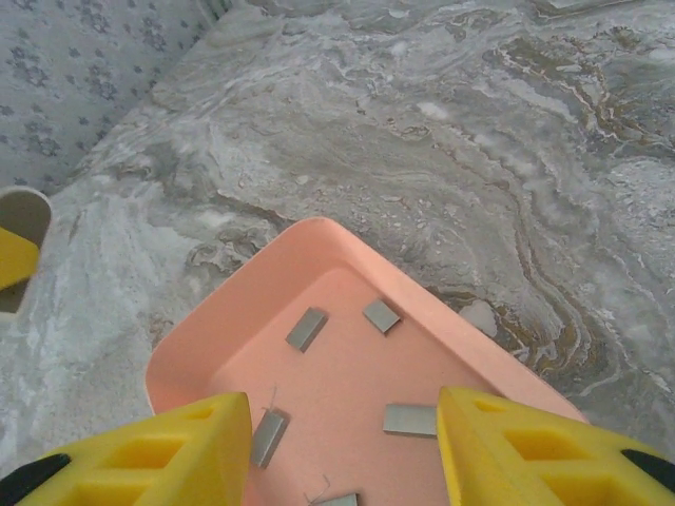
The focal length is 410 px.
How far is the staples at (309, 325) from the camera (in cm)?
23.3
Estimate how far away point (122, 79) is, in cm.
60.0
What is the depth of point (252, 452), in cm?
20.7
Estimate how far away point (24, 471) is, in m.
0.06
